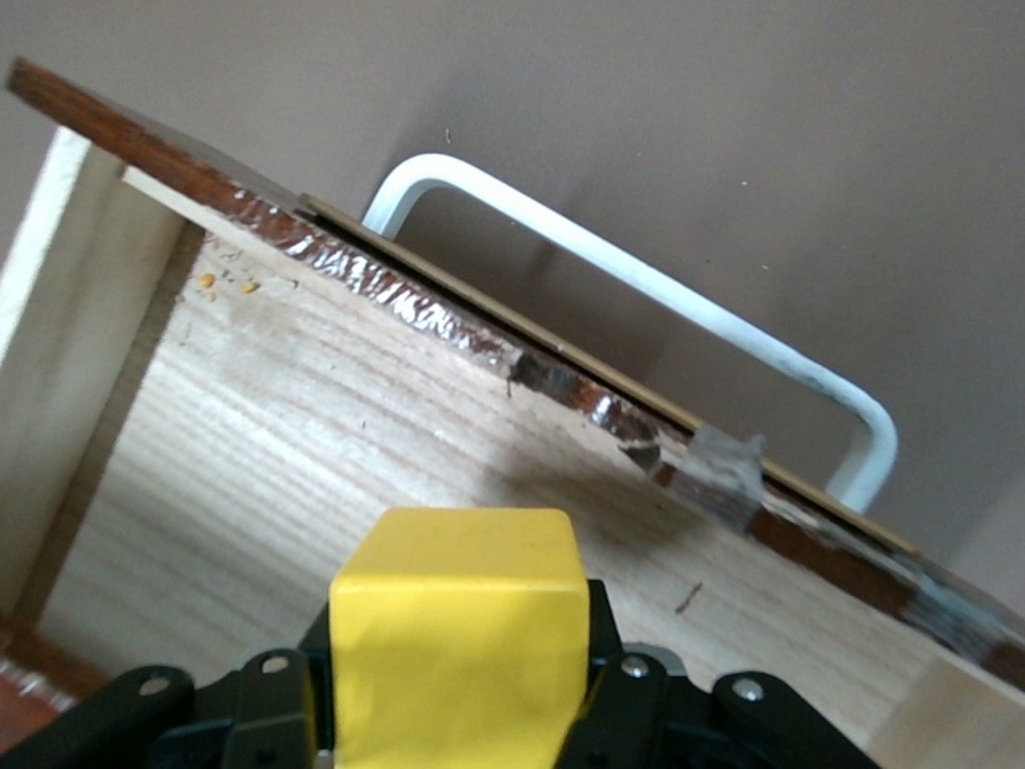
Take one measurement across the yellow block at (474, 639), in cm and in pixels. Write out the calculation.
Physical size: about 4.8 cm
Edges: (332, 639), (586, 639)
Size in pixels = 586 - 332 = 254 px
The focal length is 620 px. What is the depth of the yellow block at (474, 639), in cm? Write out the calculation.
Distance from the camera = focal length * physical size / size in pixels = 620 * 4.8 / 254 = 11.7 cm
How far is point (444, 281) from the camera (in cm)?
17.1
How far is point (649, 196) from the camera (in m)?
0.312
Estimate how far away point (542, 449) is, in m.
0.219
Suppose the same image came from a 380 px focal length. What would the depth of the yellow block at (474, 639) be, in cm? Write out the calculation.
Distance from the camera = focal length * physical size / size in pixels = 380 * 4.8 / 254 = 7.2 cm
